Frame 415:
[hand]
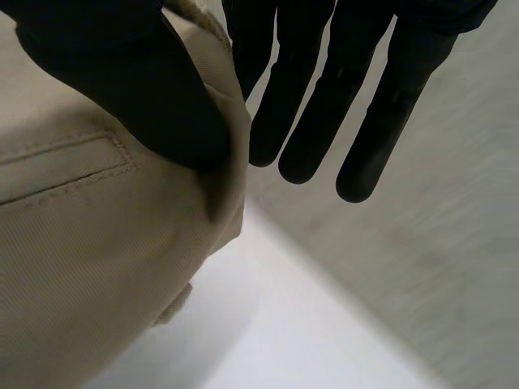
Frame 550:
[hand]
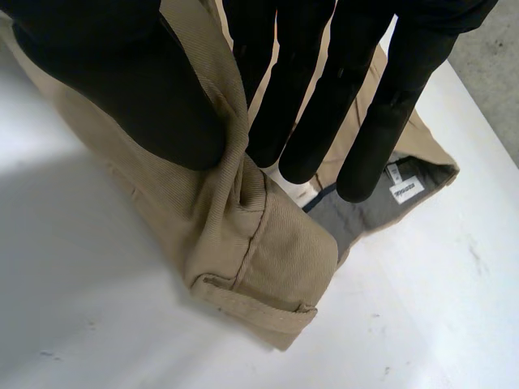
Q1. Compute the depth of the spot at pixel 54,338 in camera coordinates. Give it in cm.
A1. It's roughly 11.7 centimeters from the lens.

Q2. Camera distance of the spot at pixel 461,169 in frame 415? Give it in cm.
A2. 51.7 centimeters.

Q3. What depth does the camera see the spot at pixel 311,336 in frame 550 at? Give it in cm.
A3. Close to 18.4 centimeters.

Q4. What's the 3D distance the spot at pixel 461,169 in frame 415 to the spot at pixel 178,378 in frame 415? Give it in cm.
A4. That's roughly 51.0 centimeters.

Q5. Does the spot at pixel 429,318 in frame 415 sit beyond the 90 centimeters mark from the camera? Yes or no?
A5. No.

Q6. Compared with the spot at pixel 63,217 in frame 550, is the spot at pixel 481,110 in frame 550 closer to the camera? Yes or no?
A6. No.

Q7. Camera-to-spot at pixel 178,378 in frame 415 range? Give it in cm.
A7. I'd estimate 26.7 centimeters.

